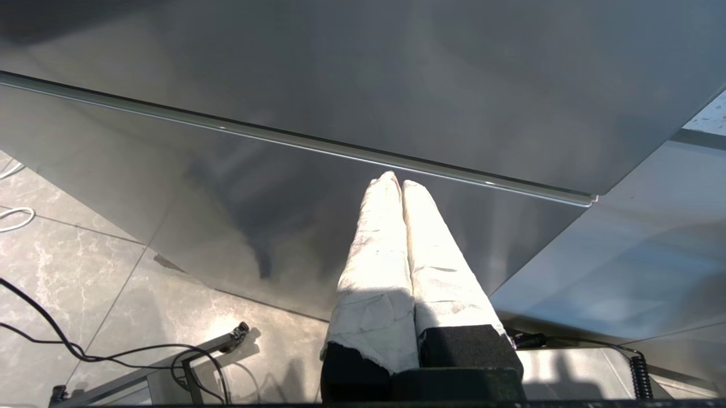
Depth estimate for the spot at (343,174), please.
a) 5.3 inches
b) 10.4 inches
b)
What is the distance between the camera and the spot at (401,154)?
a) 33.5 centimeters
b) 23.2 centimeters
b)
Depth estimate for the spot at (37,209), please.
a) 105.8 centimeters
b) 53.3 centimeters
a)
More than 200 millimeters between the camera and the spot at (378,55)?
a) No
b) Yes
a)
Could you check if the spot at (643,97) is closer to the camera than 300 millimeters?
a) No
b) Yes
b)
